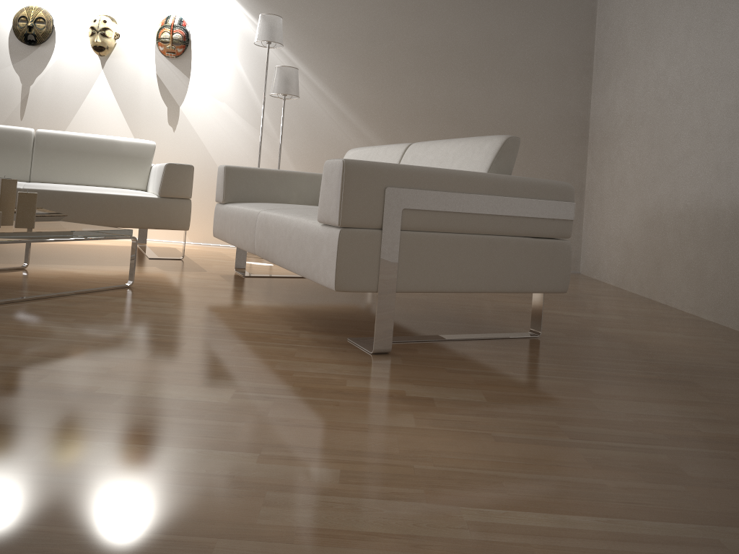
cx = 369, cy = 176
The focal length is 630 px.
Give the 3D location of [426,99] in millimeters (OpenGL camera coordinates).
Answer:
(441, 591, -4914)

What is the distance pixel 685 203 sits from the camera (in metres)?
3.35

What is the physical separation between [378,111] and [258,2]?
1.27 metres

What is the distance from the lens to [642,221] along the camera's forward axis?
3.85m

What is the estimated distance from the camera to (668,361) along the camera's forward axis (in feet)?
6.87

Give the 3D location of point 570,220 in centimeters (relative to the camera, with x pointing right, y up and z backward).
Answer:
(70, -16, -221)

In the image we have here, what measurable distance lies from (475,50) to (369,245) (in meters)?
3.38

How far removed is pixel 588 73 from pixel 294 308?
11.1 ft

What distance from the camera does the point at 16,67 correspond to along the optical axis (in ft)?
16.1

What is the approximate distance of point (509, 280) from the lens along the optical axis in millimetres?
2099

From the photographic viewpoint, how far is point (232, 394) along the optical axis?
1432 millimetres

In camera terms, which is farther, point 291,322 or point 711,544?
point 291,322

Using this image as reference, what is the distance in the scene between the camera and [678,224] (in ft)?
11.2

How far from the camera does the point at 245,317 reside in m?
2.28

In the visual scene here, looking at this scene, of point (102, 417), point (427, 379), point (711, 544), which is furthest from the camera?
point (427, 379)

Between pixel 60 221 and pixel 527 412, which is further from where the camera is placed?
pixel 60 221

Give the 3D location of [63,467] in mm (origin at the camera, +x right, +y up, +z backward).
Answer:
(-493, -470, -1016)

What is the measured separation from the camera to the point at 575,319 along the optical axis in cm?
277

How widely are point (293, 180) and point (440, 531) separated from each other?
263 centimetres

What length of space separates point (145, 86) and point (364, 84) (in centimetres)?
170

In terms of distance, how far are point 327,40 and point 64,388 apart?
12.7 ft

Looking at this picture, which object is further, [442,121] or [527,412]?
[442,121]

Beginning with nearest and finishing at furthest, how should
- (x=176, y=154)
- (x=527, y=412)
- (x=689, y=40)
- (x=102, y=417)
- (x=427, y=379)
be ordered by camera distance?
1. (x=102, y=417)
2. (x=527, y=412)
3. (x=427, y=379)
4. (x=689, y=40)
5. (x=176, y=154)
